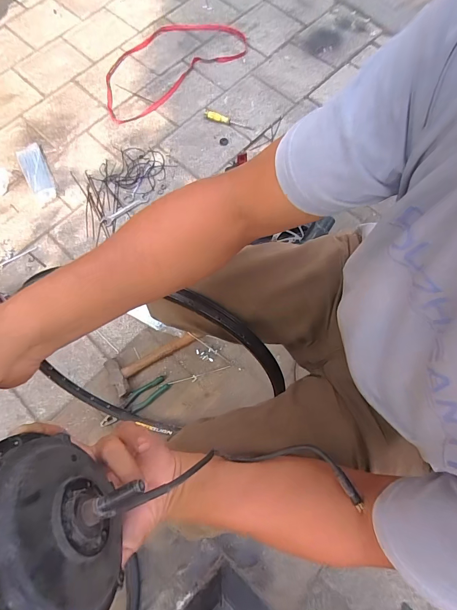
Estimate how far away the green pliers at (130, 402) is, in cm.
91.9
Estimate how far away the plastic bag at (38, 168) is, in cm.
116.0
